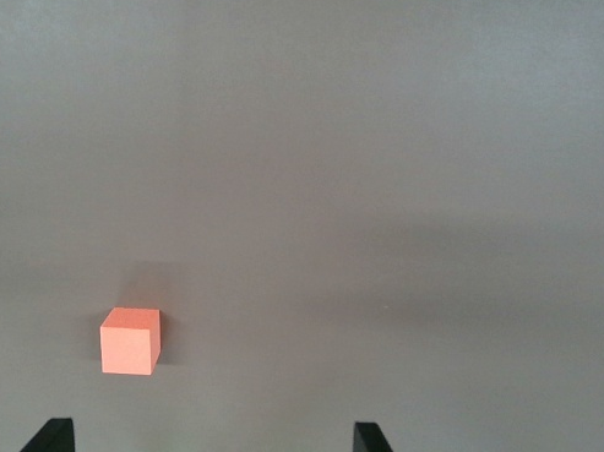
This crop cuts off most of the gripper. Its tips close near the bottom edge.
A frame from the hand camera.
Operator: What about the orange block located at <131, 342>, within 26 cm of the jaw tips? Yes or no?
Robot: No
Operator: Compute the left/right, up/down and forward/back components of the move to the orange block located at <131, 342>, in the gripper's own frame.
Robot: 12.7 cm to the left / 8.9 cm down / 40.1 cm forward
